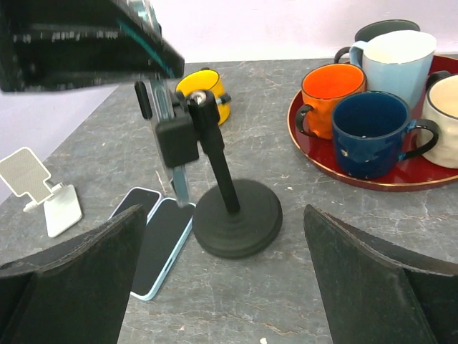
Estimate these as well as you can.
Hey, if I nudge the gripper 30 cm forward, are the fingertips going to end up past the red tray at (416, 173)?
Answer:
Yes
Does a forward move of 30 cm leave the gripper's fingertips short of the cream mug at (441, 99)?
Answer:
No
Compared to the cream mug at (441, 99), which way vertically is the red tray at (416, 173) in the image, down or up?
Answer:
Down
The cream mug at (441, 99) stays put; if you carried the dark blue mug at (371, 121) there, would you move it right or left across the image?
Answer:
Right
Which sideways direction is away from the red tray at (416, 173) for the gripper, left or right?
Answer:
Left
